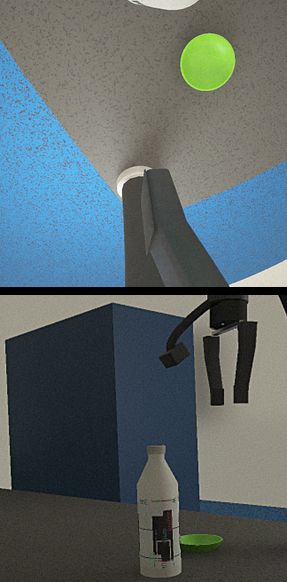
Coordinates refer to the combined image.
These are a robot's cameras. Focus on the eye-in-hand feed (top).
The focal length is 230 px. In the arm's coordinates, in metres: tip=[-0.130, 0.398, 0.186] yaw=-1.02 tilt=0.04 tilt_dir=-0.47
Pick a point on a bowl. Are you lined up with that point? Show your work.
Bowl: at (207, 62)
Going straight down, the gripper lands at: (91, 48)
Error right in the image ≈ 0.179 m
Error up in the image ≈ -0.018 m
Image right, in the arm's axes = (cos(yaw), sin(yaw)) = (cos(-1.02), sin(-1.02)) = (0.523, -0.852)
Image up, in the arm's axes = (-sin(yaw), cos(yaw)) = (0.852, 0.523)
Move = error right × image right + error up × image up = 0.179 × (0.523, -0.852) + (-0.018) × (0.852, 0.523) = (0.078, -0.162) m
Target = tip + move = (-0.130, 0.398) + (0.078, -0.162) = (-0.052, 0.236) m
Length of the move = √(0.078² + (-0.162)²) = 0.180 m
Lined up (within 0.02 m)? 0.180 ≥ 0.02, so no
